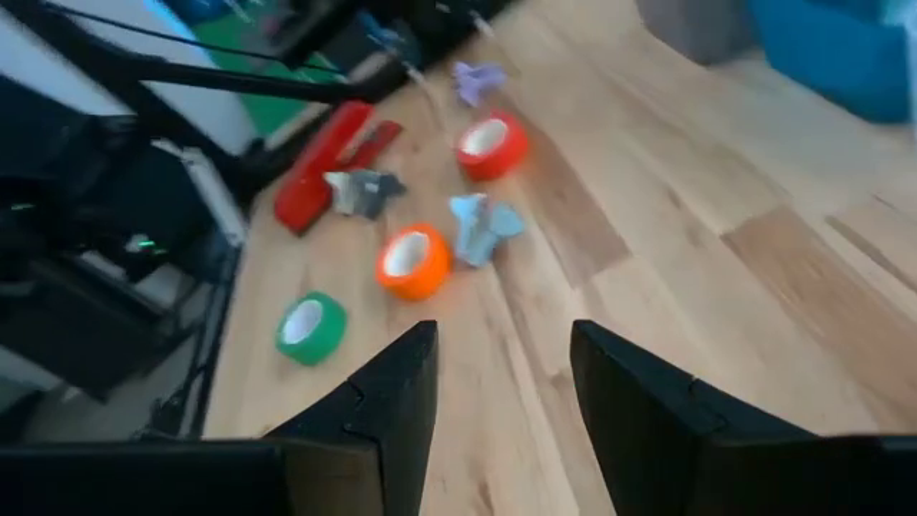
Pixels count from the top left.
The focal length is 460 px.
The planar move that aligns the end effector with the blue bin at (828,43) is 18.2 centimeters right and 7.8 centimeters up.
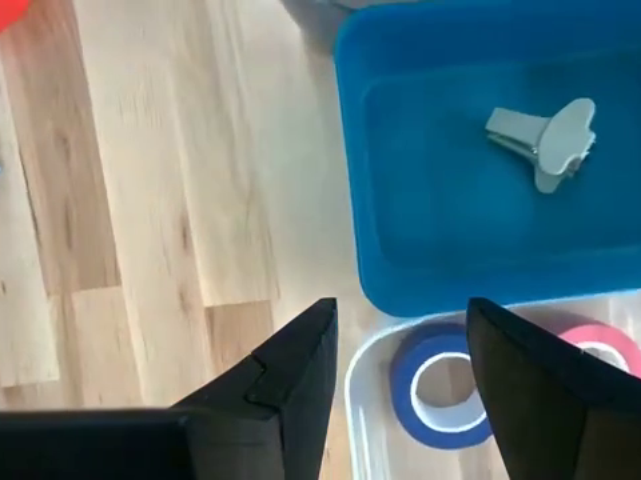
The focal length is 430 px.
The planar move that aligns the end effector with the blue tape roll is 3.2 centimeters right and 11.5 centimeters down.
